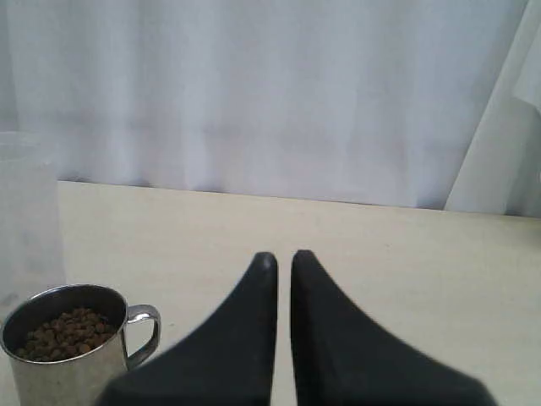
Prompt: How much distance separates the camera from pixel 429,239 (cm)?
Response: Roughly 65.7 cm.

Prompt: Compute the depth of the curtain at 270,94 in camera coordinates. Report lengths in cm.
Response: The curtain at 270,94 sits about 67.0 cm away.

Prompt: i need the depth for pixel 31,75
Report lengths in cm.
Response: Close to 66.6 cm.

Prompt: What depth does the camera see pixel 90,200 at (cm)?
Response: I'd estimate 68.2 cm.

Prompt: What's the depth of pixel 23,55 in this frame (cm)?
Response: 65.2 cm, roughly.

Prompt: whats closer to the camera pixel 439,74 or pixel 208,342
Response: Pixel 208,342.

Prompt: What's the camera's distance to pixel 178,91 (cm)?
Response: Approximately 67.2 cm.

